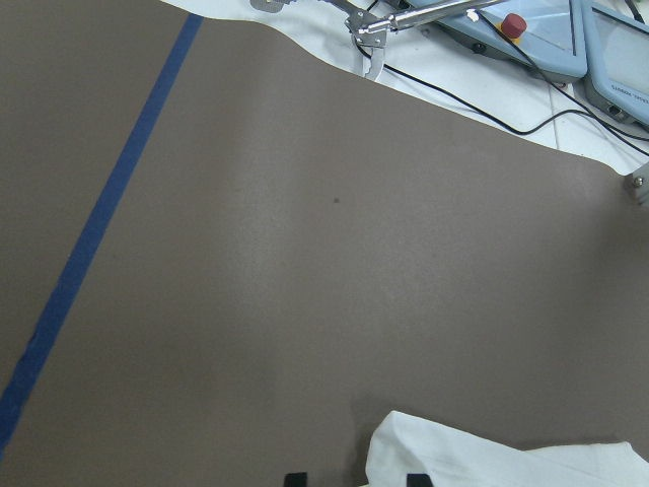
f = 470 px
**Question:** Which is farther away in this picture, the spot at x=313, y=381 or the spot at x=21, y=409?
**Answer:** spot at x=313, y=381

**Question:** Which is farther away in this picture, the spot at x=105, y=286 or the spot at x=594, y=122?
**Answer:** spot at x=594, y=122

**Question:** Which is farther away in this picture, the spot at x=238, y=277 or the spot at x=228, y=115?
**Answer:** spot at x=228, y=115

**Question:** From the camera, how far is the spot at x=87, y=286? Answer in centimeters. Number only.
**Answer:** 22.1

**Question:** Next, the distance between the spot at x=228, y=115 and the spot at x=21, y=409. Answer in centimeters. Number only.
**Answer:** 19.2

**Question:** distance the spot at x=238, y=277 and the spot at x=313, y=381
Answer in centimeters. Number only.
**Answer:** 6.6

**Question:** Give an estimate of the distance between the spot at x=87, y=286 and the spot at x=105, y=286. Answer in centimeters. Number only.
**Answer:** 0.8

